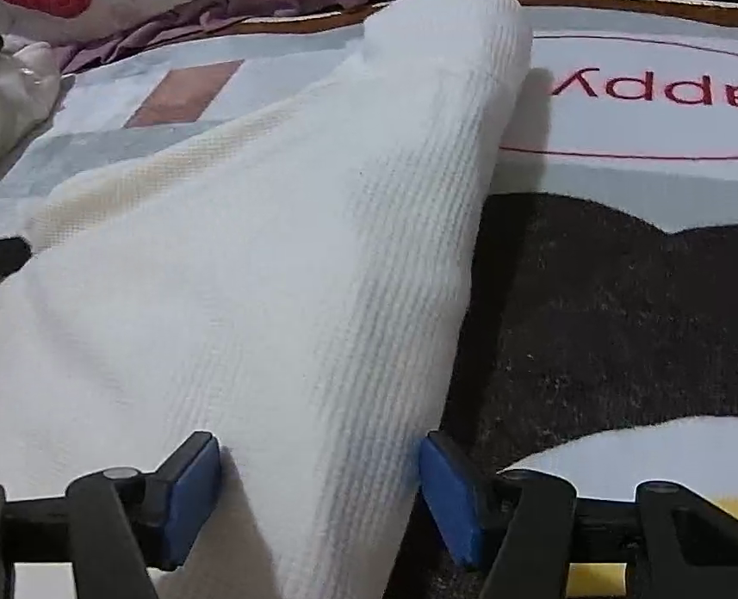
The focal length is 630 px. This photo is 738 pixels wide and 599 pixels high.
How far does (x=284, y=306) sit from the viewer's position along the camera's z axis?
176 mm

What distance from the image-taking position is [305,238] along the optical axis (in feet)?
0.626

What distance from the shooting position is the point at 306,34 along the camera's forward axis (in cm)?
39.5

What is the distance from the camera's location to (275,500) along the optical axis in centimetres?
13.3

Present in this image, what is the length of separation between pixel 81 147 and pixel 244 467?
33.9 cm

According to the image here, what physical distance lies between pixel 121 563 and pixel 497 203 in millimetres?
212

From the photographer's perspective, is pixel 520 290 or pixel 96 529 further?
pixel 520 290

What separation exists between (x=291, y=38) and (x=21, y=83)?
0.213 m

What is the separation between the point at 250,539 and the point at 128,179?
206 mm

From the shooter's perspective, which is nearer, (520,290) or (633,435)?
(633,435)

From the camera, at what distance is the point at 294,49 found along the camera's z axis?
38.8 centimetres

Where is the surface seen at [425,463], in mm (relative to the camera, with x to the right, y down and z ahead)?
(12, 35, 134)

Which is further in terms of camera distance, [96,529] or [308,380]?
[308,380]

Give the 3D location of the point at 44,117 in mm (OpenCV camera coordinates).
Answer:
(-252, -145, 445)

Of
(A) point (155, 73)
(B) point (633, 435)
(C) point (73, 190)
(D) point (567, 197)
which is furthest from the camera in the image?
(A) point (155, 73)

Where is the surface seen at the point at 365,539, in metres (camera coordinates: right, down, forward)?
(0.000, 0.051, 0.131)

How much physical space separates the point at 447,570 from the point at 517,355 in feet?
0.241

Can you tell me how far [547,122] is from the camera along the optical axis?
27.4 centimetres

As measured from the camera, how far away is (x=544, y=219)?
0.787ft

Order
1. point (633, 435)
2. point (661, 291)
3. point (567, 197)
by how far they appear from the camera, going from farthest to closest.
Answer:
point (567, 197) → point (661, 291) → point (633, 435)

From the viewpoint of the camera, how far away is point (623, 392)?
18.7 centimetres

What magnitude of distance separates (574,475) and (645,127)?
15.9 centimetres

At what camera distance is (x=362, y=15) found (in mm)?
387
